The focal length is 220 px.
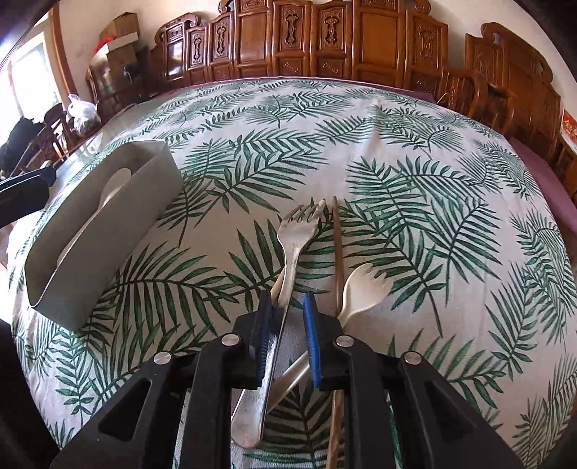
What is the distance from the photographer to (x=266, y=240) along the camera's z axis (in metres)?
0.16

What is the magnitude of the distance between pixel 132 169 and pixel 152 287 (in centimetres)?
18.4

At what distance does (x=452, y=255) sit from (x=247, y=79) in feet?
4.23

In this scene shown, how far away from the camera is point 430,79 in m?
0.67

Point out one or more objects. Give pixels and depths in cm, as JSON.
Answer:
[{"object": "brown chopstick", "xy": [337, 253], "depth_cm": 15.2}, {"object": "metal fork", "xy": [294, 245], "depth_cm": 15.0}, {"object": "leaf-print cloth", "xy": [396, 144], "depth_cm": 23.6}, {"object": "tray", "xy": [108, 231], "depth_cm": 13.9}, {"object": "white spork", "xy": [360, 289], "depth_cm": 11.7}]

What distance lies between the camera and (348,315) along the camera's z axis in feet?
0.37

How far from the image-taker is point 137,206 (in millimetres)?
163

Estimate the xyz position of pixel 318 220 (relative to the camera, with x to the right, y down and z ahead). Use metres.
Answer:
(0.024, -0.017, 0.165)

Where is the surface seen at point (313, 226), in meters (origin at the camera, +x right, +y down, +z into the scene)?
(0.019, -0.012, 0.160)

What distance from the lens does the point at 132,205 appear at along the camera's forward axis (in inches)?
6.17

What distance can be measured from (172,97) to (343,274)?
2.586 ft

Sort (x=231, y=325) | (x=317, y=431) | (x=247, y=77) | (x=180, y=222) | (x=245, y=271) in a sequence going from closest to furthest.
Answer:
(x=317, y=431)
(x=231, y=325)
(x=245, y=271)
(x=180, y=222)
(x=247, y=77)

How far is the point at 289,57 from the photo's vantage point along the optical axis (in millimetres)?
888

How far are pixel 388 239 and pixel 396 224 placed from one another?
0.76 inches

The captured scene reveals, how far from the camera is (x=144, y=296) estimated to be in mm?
142

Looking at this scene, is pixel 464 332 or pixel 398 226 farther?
pixel 398 226

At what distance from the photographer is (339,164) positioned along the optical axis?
21.4 cm

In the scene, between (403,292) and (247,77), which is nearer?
(403,292)
